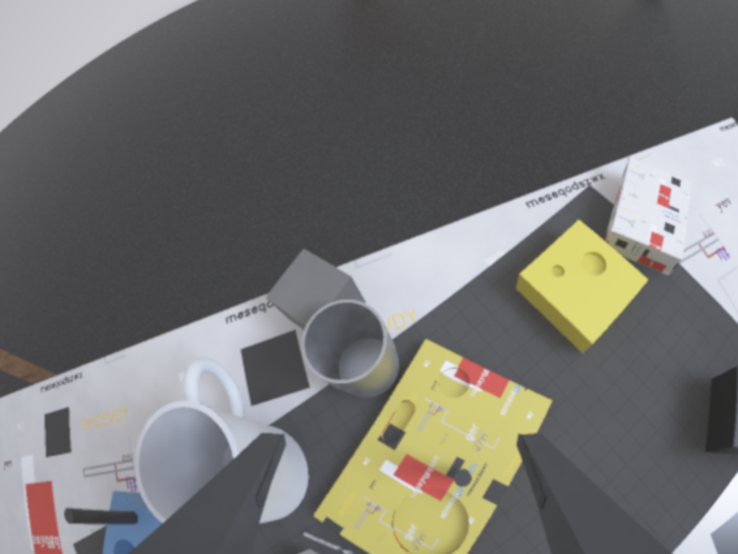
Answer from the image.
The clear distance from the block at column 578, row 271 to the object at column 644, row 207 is 1.0cm.
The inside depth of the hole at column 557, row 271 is 0.4cm.
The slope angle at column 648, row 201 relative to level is 0°.
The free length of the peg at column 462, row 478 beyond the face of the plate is 5.8cm.
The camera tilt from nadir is 30°.
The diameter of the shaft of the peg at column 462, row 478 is 0.9cm.
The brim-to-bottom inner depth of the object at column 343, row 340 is 6.2cm.
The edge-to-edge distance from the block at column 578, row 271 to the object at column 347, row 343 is 10.1cm.
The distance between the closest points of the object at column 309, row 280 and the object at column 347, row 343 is 0.5cm.
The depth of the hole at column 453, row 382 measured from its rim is 0.4cm.
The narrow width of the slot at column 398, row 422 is 1.3cm.
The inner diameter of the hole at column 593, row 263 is 2.0cm.
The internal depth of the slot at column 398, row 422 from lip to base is 0.6cm.
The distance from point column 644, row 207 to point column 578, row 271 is 8.7cm.
